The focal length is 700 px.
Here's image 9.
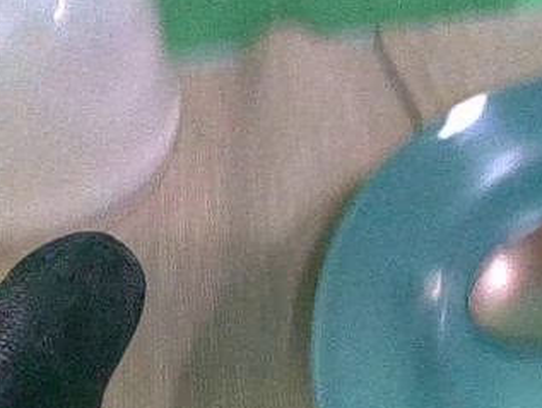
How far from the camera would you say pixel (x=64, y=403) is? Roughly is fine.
The z-distance from the camera to pixel (x=64, y=403) is 3 inches.
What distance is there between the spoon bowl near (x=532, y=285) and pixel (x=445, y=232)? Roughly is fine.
distance from the spoon bowl near (x=532, y=285) to pixel (x=445, y=232) is roughly 1 inch
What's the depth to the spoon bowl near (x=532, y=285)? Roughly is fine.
The distance from the camera to the spoon bowl near (x=532, y=285) is 8 inches.
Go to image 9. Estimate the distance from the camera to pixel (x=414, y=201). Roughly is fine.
The camera sees pixel (x=414, y=201) at a depth of 8 inches.
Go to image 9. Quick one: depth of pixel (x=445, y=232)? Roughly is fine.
Pixel (x=445, y=232) is at a depth of 8 inches.
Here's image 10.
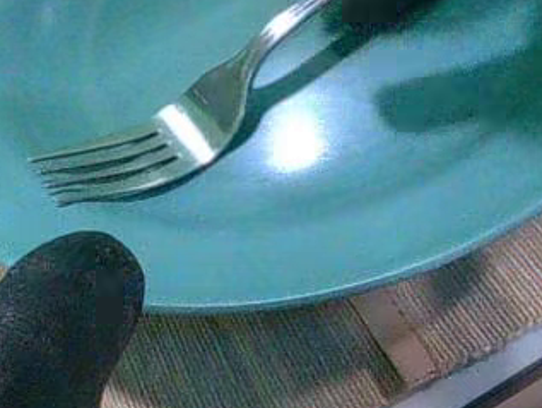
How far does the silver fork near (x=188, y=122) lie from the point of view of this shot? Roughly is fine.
The distance between the camera and the silver fork near (x=188, y=122) comes out to 7 inches.
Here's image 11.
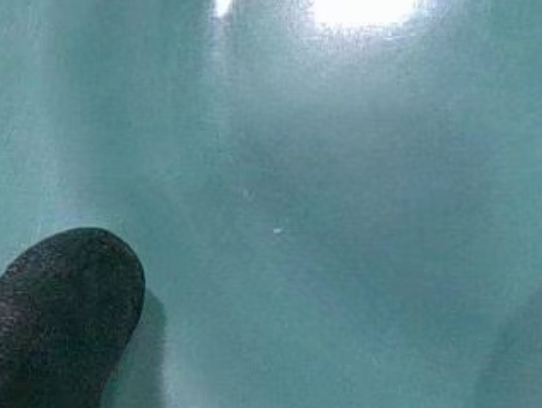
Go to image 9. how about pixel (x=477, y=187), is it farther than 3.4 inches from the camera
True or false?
True.
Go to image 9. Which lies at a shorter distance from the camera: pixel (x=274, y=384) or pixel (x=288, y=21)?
Between pixel (x=274, y=384) and pixel (x=288, y=21), the one closer to the camera is pixel (x=274, y=384).
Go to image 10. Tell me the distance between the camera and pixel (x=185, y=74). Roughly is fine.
Seen from the camera, pixel (x=185, y=74) lies at a depth of 8 inches.
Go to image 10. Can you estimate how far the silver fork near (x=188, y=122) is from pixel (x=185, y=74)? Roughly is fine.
Pixel (x=185, y=74) and the silver fork near (x=188, y=122) sit about 1 inch from each other.
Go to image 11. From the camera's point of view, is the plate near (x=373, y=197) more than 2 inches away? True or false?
True.
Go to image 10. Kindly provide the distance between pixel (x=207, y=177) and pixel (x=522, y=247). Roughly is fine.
The estimated distance from pixel (x=522, y=247) to pixel (x=207, y=177) is 3 inches.
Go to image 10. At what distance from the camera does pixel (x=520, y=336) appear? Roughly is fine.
From the lens, pixel (x=520, y=336) is about 6 inches away.
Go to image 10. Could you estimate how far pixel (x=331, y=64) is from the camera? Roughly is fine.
Pixel (x=331, y=64) has a depth from the camera of 7 inches.
